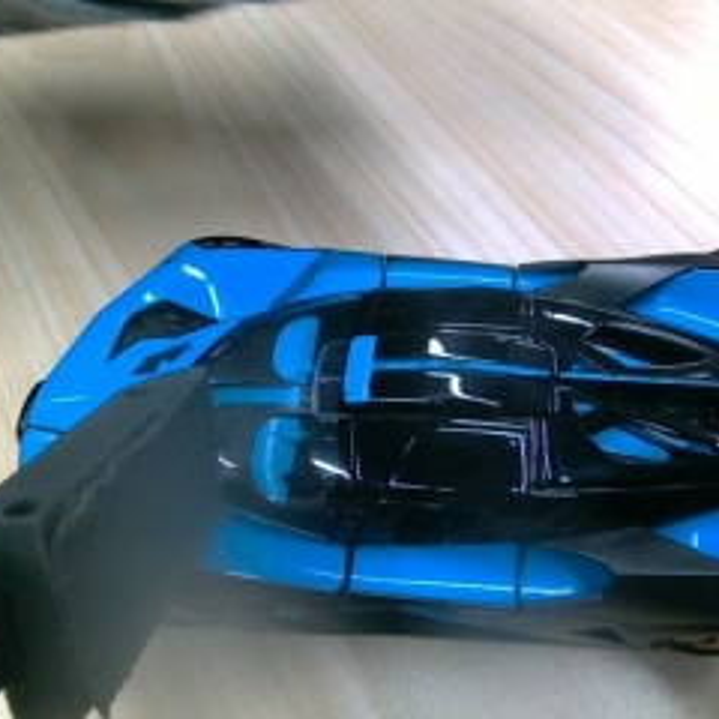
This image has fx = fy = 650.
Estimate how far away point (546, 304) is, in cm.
10.8
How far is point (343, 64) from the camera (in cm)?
19.8
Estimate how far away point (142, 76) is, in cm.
19.5
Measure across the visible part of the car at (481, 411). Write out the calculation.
Physical span ≈ 6.1 cm
Edge pixels: (479, 265), (486, 630)
Span in pixels = √((486 − 479)² + (630 − 265)²) = 365 px
